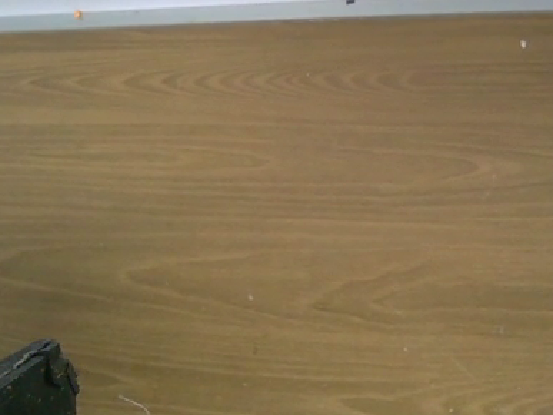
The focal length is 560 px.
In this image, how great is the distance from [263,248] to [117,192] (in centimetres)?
12.9

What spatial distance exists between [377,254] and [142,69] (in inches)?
10.44

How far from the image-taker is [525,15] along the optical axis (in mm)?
417

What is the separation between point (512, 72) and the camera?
1.309 ft

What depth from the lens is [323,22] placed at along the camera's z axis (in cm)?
46.3

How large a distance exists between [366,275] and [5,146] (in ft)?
1.074

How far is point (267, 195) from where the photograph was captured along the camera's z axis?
1.343 ft

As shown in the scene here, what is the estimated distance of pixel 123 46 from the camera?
0.505 m

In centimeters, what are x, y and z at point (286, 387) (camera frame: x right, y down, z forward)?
(0.7, 11.0, 35.3)

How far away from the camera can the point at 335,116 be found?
1.384 feet

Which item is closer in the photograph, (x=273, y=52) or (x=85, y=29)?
(x=273, y=52)

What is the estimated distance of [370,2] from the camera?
0.479 m

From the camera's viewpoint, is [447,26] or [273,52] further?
[273,52]

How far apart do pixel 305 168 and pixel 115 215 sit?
0.148 m

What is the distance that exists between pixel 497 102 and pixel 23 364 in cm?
37.9

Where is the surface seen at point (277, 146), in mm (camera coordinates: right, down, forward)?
(2, -46, 424)

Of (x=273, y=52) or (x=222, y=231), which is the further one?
(x=273, y=52)

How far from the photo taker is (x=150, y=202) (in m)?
0.431

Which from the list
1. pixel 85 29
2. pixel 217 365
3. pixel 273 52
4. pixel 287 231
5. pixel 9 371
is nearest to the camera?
pixel 9 371

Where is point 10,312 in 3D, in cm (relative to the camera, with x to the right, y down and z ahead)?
(-18.9, 7.5, 42.3)

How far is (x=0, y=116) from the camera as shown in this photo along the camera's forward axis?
1.659 feet

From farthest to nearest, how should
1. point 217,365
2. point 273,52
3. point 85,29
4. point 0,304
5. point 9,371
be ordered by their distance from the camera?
point 85,29 > point 273,52 > point 0,304 > point 217,365 > point 9,371

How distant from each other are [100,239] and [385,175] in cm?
21.5
